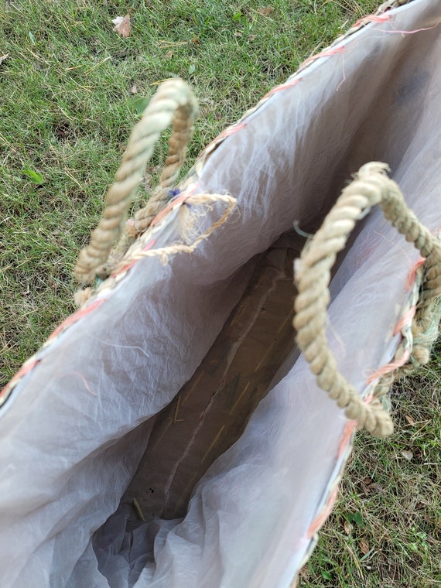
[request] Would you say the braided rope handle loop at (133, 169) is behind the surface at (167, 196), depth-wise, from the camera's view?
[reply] no
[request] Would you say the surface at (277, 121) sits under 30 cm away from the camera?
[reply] no
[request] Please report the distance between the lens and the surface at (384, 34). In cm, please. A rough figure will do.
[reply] about 63 cm
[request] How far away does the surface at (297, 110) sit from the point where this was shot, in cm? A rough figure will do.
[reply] about 62 cm
